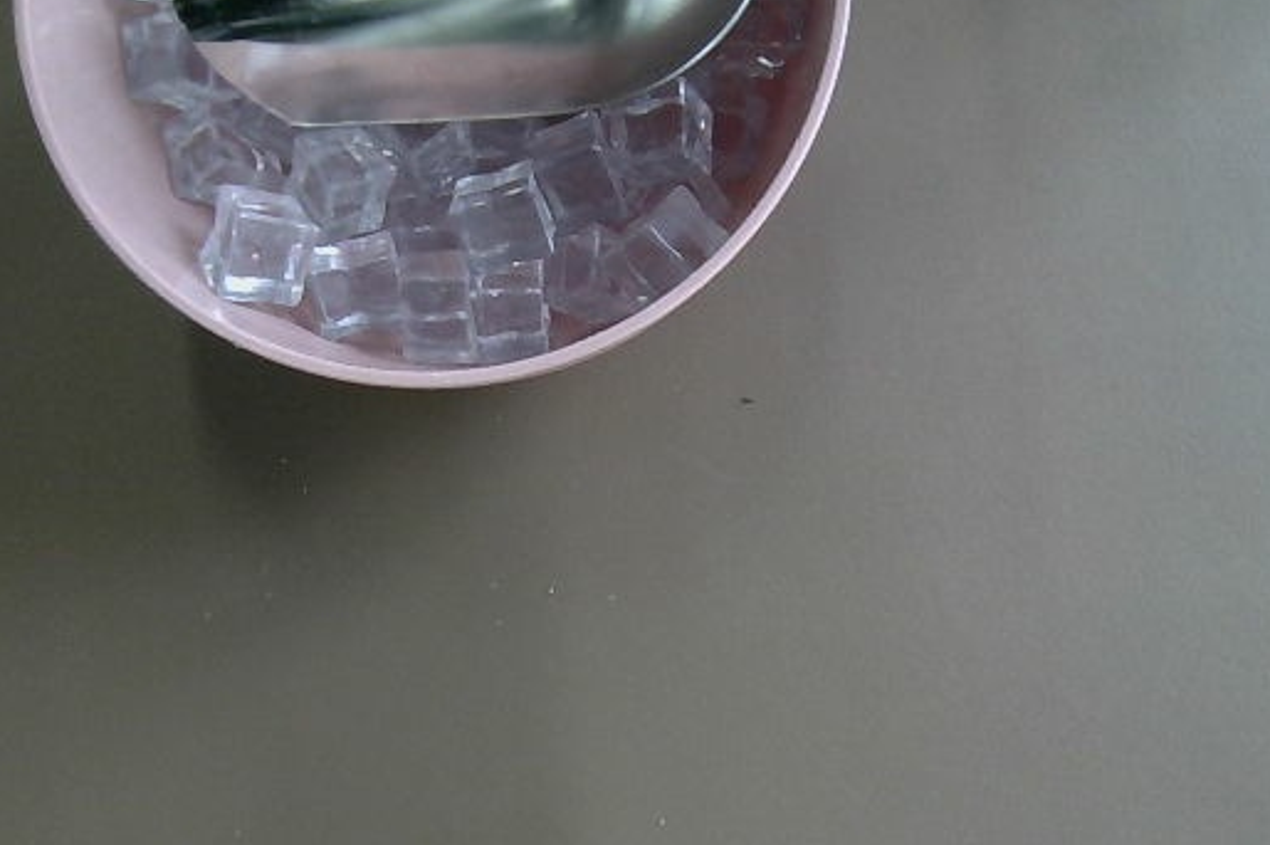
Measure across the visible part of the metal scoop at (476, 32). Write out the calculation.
Real size ≈ 13.3 cm
Edges: (189, 32), (727, 32)
Apparent size = 727 - 189 = 538 px
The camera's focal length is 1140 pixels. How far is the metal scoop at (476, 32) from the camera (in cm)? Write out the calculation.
Depth = focal length · real size / apparent size = 1140 · 13.3 / 538 = 28.2 cm
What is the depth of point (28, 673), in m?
0.356
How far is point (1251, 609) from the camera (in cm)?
34.7
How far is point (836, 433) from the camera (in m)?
0.354
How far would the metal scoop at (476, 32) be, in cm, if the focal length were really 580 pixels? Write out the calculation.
Depth = focal length · real size / apparent size = 580 · 13.3 / 538 = 14.3 cm
